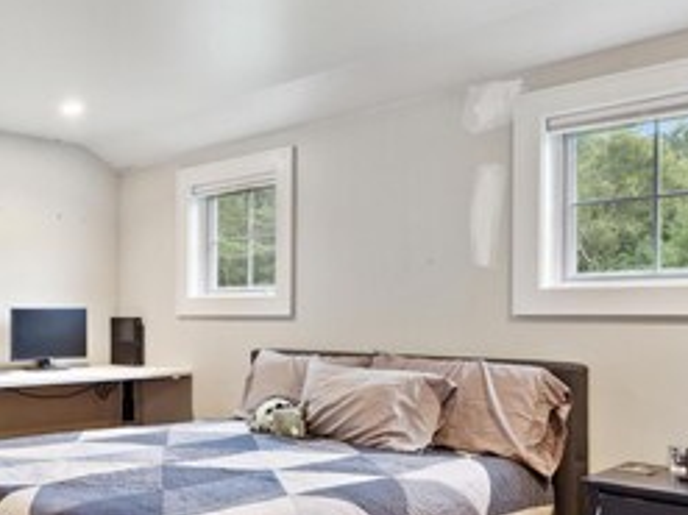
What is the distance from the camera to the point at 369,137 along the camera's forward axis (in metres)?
4.21

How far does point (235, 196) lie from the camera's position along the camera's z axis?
4882 mm

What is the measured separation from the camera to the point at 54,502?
2056mm

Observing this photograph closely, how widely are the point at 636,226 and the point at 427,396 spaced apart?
1.03 m

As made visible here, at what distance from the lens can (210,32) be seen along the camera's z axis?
3.30 meters

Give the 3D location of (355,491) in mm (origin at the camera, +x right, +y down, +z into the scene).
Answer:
(20, 727, 2503)

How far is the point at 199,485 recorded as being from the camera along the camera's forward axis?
7.84 ft

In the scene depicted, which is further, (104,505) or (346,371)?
(346,371)

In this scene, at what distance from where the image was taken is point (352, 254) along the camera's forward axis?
422 cm

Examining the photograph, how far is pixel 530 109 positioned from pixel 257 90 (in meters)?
1.30

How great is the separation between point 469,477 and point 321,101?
6.89 feet

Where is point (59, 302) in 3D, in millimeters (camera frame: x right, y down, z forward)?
(-1877, 289, 4972)

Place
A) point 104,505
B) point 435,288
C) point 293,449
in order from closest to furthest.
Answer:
point 104,505 → point 293,449 → point 435,288

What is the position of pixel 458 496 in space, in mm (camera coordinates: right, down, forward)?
(351, 802, 2777)

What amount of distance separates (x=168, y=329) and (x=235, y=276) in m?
0.61

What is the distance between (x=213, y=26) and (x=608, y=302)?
1893 mm

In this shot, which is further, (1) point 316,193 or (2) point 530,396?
(1) point 316,193

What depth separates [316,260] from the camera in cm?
436

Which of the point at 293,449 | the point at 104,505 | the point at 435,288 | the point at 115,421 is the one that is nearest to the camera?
the point at 104,505

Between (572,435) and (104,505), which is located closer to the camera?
(104,505)

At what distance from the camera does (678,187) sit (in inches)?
136

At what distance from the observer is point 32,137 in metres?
4.87

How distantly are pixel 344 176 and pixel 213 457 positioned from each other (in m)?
1.87
